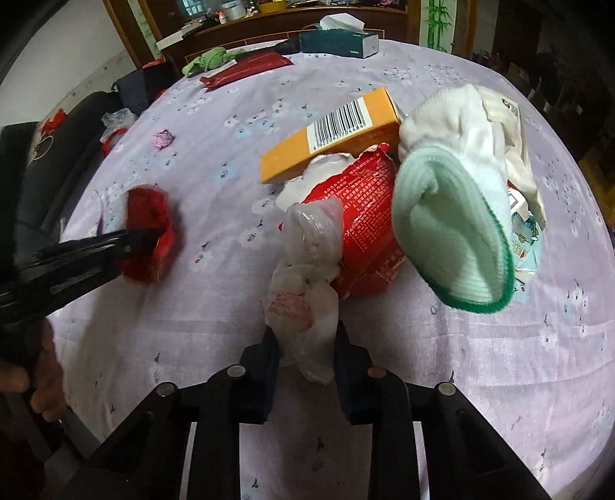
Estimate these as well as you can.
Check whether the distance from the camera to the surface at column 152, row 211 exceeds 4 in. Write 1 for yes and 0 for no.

1

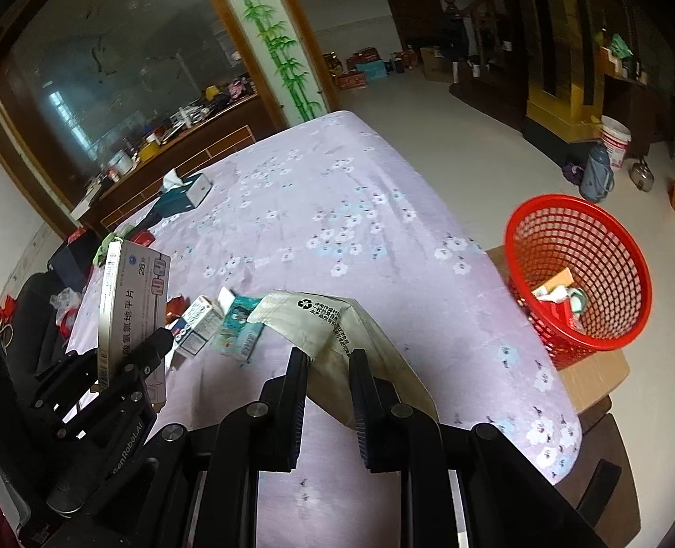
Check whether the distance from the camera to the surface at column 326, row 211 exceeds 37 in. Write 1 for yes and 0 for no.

0

